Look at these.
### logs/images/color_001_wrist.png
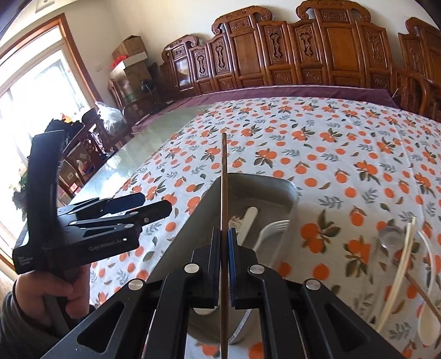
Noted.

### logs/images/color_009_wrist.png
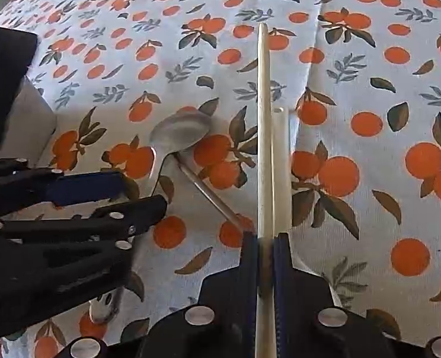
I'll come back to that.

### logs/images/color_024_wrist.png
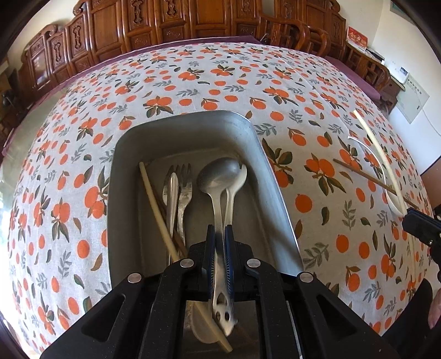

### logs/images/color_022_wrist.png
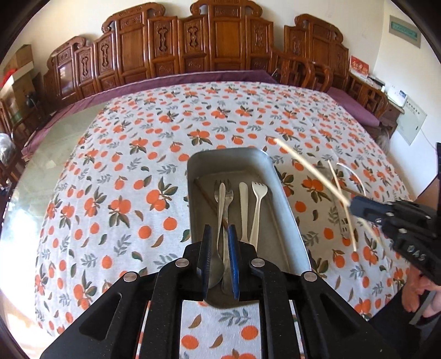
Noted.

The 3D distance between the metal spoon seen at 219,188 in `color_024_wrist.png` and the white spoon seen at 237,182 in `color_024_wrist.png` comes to 17 mm.
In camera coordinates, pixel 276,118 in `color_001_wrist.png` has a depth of 469 mm.
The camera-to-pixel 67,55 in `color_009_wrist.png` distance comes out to 394 mm.
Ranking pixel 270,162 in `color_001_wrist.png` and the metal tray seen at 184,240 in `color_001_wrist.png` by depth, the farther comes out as pixel 270,162 in `color_001_wrist.png`.
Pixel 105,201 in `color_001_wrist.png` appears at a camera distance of 189 mm.
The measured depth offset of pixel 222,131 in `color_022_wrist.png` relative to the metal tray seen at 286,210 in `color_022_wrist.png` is 169 mm.
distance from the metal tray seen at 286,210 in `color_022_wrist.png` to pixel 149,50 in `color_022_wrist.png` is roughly 1353 mm
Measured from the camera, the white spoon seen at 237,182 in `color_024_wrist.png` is 149 mm away.
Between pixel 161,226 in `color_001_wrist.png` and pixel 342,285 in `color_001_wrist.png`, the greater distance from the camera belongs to pixel 161,226 in `color_001_wrist.png`.
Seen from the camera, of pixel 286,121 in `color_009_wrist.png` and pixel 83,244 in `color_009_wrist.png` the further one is pixel 286,121 in `color_009_wrist.png`.
